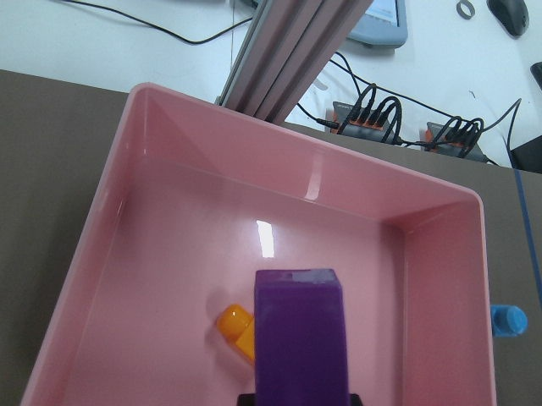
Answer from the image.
the aluminium post near (279, 58) distance from viewpoint: 29.9 centimeters
lens-to-point (350, 255) distance: 41.6 centimeters
farther of point (289, 277) and point (403, 15): Point (403, 15)
range point (405, 286) to the aluminium post near (279, 58): 27.4 centimeters
